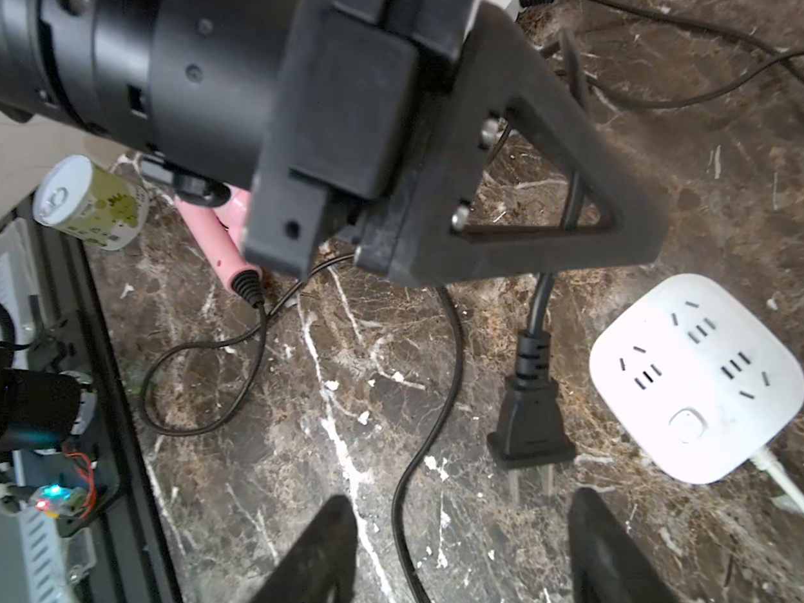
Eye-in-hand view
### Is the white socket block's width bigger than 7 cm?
Yes.

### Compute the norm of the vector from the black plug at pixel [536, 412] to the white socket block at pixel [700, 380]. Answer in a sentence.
The distance is about 16.8 cm.

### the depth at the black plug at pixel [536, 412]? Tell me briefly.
About 13.9 cm from the camera.

